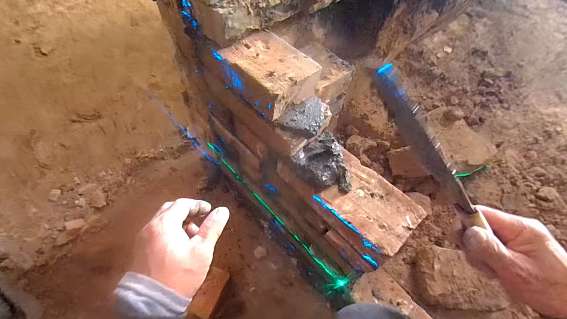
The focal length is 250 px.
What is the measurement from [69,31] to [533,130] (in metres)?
1.99

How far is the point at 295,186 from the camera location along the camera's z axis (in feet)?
1.46

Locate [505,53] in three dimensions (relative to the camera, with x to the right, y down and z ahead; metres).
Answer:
(0.973, -0.465, 1.092)

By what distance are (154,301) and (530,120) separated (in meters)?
1.27

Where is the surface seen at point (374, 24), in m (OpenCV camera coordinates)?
(0.281, -0.416, 0.769)

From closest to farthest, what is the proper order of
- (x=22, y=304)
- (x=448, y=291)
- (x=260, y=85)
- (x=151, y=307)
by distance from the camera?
(x=151, y=307) → (x=260, y=85) → (x=22, y=304) → (x=448, y=291)

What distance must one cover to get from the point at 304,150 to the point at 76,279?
671 millimetres

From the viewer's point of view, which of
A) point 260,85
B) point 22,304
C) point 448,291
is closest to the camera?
point 260,85

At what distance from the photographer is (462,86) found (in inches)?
36.77

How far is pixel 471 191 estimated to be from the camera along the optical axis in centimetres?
78.3

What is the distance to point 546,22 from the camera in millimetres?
1331

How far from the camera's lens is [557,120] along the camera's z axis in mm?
935

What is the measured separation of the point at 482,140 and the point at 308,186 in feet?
2.35

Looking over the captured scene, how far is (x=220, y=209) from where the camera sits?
30.4 centimetres

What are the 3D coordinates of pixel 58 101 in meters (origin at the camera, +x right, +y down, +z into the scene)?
(-0.847, -0.219, 0.940)

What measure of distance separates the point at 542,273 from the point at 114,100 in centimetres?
118.6

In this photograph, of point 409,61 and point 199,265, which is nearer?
point 199,265

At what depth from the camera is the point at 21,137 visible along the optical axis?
2.780 feet

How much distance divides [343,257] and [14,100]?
1276mm

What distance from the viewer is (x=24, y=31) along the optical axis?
1.14 meters

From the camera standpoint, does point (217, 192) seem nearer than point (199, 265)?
No

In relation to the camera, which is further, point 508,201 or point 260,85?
point 508,201

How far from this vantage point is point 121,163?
31.72 inches
